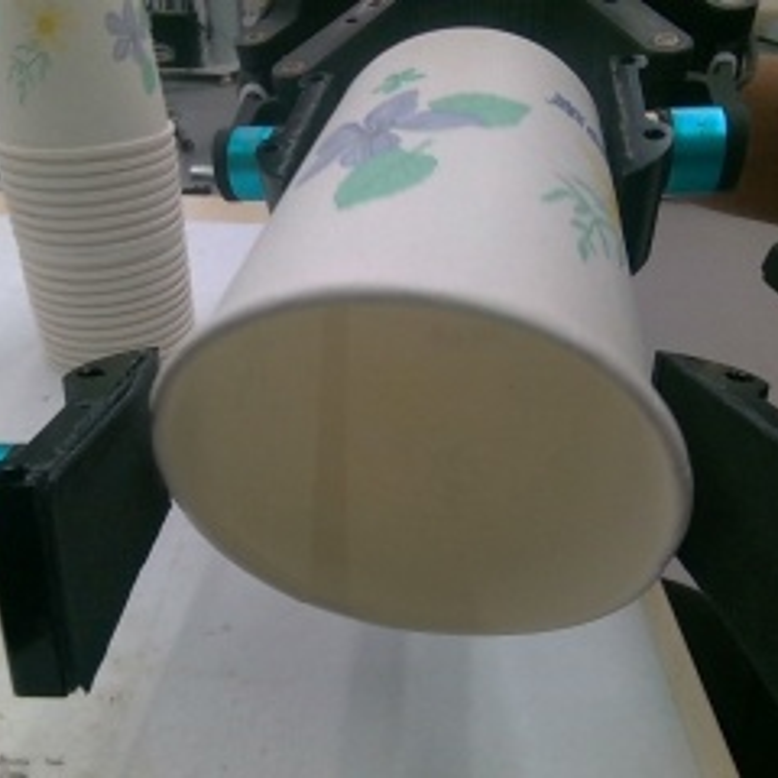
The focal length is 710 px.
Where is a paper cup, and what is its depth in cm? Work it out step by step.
Location: (419, 445)
Edges: (157, 418), (631, 294)
Apparent span = √((631 - 157)² + (418 - 294)²) = 490 px
Physical span ≈ 6.4 cm
Distance from the camera = focal length × physical span / apparent span = 710 × 6.4 / 490 = 9.3 cm
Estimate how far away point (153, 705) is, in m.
0.181
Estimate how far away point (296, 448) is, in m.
0.098
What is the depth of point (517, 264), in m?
0.083
